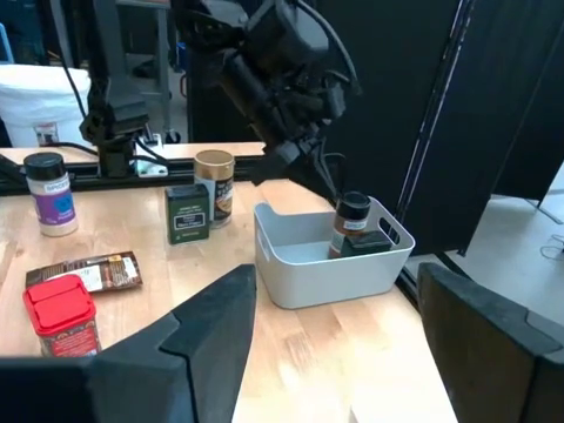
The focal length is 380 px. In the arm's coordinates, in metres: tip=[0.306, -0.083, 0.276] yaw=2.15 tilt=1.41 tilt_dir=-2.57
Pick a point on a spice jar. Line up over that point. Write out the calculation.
Spice jar: at (351, 212)
Where the gripper would land: below the picture
Error right in the picture ≈ 0.071 m
Error up in the picture ≈ 0.349 m
Picture right, in the arm's axes = (cos(yaw), sin(yaw)) = (cos(2.15), sin(2.15)) = (-0.547, 0.837)
Picture up, in the arm's axes = (-sin(yaw), cos(yaw)) = (-0.837, -0.547)
Move = error right · picture right + error up · picture up = 0.071 · (-0.547, 0.837) + 0.349 · (-0.837, -0.547) = (-0.331, -0.131) m
Goal = tip + move = (0.306, -0.083) + (-0.331, -0.131) = (-0.025, -0.214) m
Length of the move = √((-0.331)² + (-0.131)²) = 0.356 m
Lined up already (within 0.02 m)? 0.356 ≥ 0.02, so no
